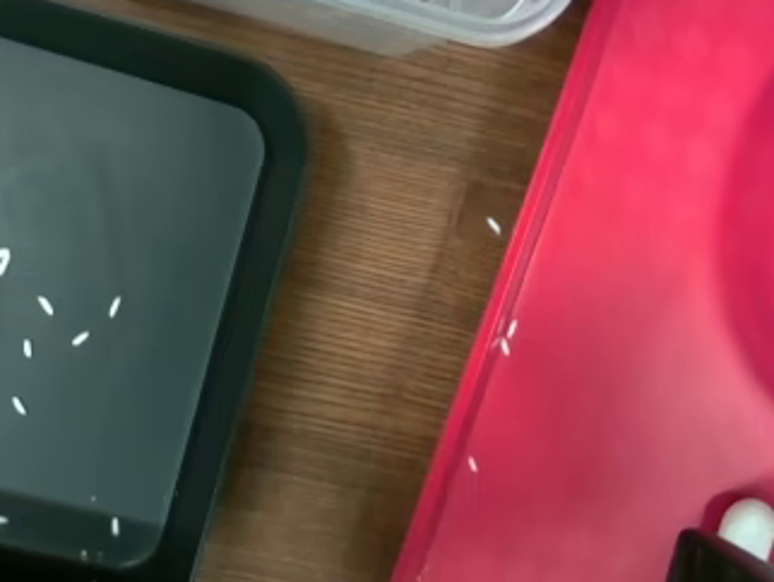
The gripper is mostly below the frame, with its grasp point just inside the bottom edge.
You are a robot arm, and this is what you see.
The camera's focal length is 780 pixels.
Q: Is the red tray near <642, 412> at a distance of less than 40 centimeters from the tips of the gripper fingers? Return JSON.
A: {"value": true}
